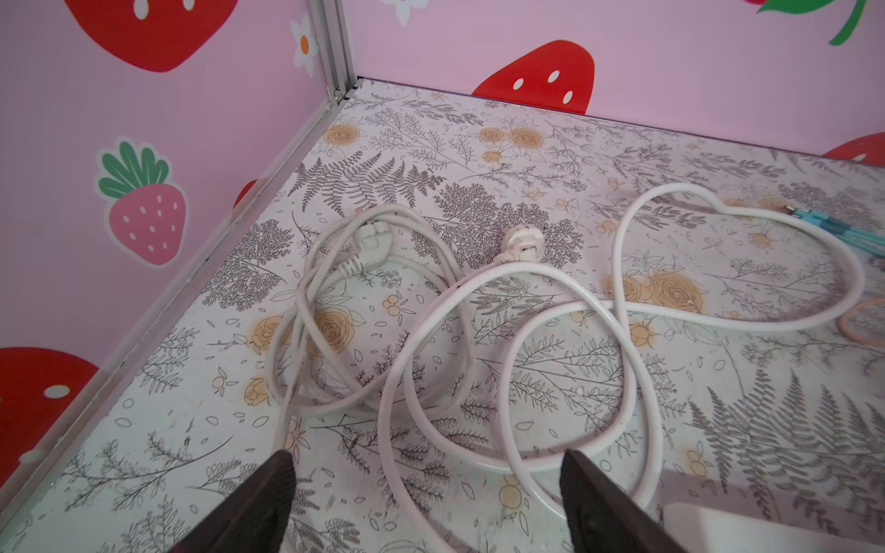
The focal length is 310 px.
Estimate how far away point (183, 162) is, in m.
0.281
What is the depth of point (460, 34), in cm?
39.7
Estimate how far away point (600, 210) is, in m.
0.302
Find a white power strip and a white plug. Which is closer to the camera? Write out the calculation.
White power strip: at (708, 531), depth ≈ 15.0 cm
White plug: at (523, 246), depth ≈ 23.6 cm
Comparison: 15.0 < 23.6
Closer: white power strip
